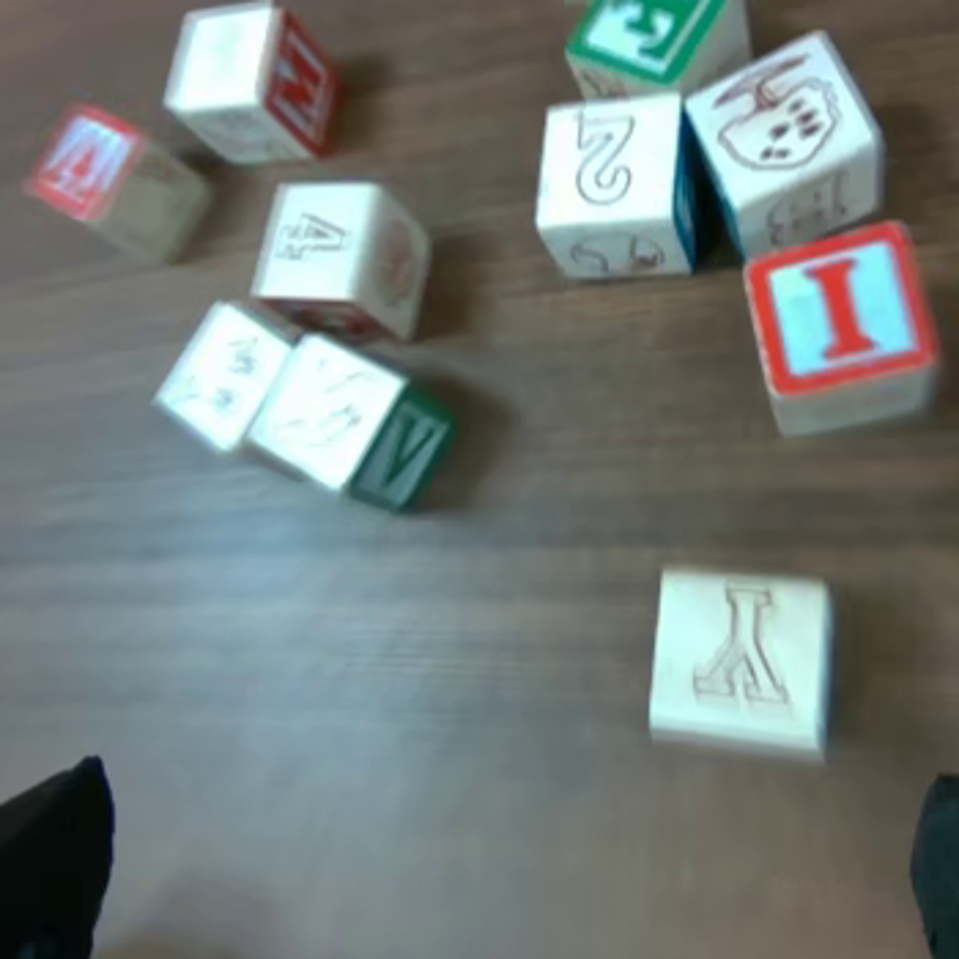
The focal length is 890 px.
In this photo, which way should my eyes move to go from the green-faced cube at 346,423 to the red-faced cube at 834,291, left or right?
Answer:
right
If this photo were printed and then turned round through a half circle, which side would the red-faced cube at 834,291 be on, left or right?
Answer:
left
